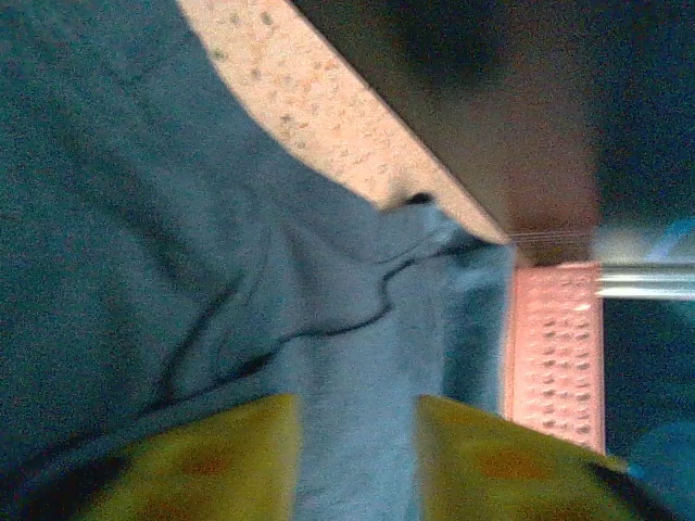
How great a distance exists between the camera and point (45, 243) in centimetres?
6.5

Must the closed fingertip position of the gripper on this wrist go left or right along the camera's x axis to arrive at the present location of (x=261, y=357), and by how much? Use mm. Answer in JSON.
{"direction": "left", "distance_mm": 22}

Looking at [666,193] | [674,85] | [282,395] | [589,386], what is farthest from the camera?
[589,386]

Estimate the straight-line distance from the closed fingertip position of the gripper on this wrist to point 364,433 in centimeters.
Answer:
4.7

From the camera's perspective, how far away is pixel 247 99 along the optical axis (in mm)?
106

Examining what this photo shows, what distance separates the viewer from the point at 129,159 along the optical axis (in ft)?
0.25

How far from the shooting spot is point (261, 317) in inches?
3.99

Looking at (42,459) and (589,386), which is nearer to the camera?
(42,459)

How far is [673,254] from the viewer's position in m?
0.49

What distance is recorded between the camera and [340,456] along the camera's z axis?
12.4cm

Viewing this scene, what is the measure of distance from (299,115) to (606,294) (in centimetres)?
64.1

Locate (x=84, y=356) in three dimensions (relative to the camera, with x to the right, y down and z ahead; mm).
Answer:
(-43, 16, 69)

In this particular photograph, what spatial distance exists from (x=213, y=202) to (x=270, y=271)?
2.3 centimetres

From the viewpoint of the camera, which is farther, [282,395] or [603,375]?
[603,375]

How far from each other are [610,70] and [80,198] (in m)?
0.17

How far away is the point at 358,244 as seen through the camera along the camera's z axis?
0.466ft

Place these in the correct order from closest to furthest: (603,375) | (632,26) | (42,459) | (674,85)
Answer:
1. (42,459)
2. (632,26)
3. (674,85)
4. (603,375)

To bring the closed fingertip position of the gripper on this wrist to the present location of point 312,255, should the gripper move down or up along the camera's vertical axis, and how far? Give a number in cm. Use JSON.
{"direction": "up", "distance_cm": 3.5}

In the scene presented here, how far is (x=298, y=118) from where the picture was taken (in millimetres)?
124

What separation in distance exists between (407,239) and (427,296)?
0.03m

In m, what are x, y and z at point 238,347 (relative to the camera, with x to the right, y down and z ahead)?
(-0.025, 0.020, 0.095)

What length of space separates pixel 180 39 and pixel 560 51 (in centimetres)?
11.9

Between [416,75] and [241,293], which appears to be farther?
[416,75]

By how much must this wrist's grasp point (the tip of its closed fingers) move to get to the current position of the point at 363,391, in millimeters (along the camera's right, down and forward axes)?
(4, 8, 42)

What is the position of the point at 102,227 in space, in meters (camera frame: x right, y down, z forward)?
(-0.042, -0.006, 0.073)

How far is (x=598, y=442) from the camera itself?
395 mm

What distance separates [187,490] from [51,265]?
4.0 centimetres
